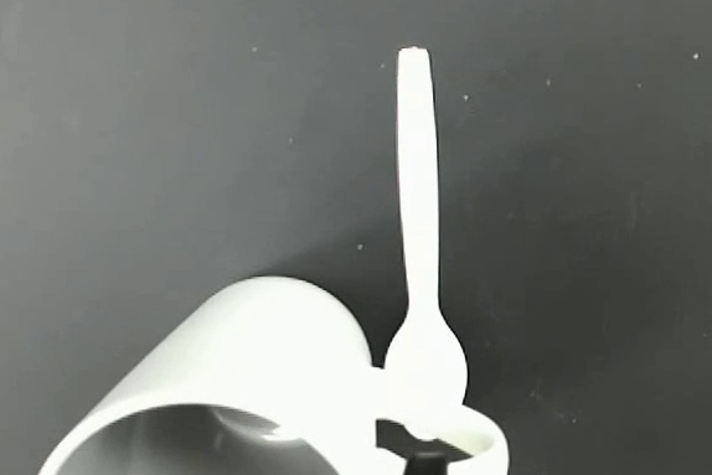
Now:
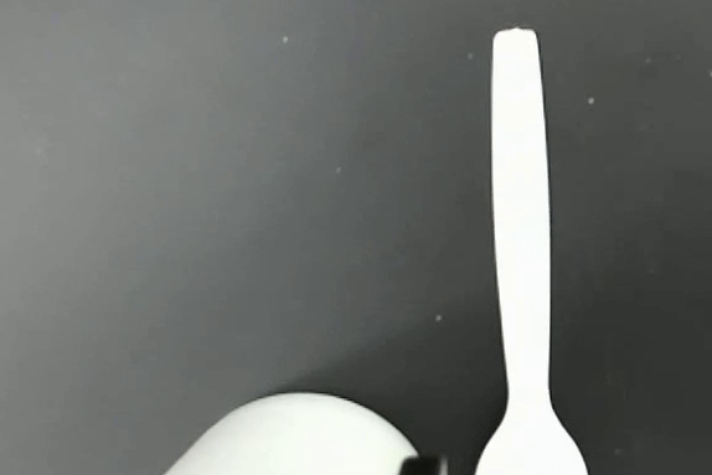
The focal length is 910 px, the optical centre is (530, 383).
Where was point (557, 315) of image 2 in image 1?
[444, 251]
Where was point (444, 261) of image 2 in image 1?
[364, 210]
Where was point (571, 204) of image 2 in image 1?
[453, 172]
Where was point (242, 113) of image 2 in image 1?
[222, 101]
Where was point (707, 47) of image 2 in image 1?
[545, 68]
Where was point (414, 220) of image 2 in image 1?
[343, 180]
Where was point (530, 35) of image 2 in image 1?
[424, 53]
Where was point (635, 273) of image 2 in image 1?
[498, 222]
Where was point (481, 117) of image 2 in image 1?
[390, 110]
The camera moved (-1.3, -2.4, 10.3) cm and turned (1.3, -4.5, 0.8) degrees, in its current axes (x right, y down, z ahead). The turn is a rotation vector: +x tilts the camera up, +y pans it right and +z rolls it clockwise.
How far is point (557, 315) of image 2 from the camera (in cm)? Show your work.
Same point in image 1: (444, 251)
Lens distortion: small
With the camera's turn undone = (444, 251) rotated by (-1.3, 4.5, -0.8) degrees = (514, 273)
Shift in x = 514 - 557 = -43 px
Pixels from centre = 514 - 530 = -16 px
Depth = (focal length * move right - pixels from centre * move ahead) / shift = (910 * (-1.3) - (-16) * 10.3) / (-43) = (-1183 - (-164.8)) / (-43) = -1018.2 / (-43) = 23.7 cm
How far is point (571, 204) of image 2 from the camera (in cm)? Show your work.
Same point in image 1: (453, 172)
Lens distortion: small
With the camera's turn undone = (453, 172) rotated by (-1.3, 4.5, -0.8) degrees = (522, 195)
Shift in x = 522 - 571 = -49 px
Pixels from centre = 522 - 530 = -8 px
Depth = (focal length * move right - pixels from centre * move ahead) / shift = (910 * (-1.3) - (-8) * 10.3) / (-49) = (-1183 - (-82.4)) / (-49) = -1100.6 / (-49) = 22.5 cm
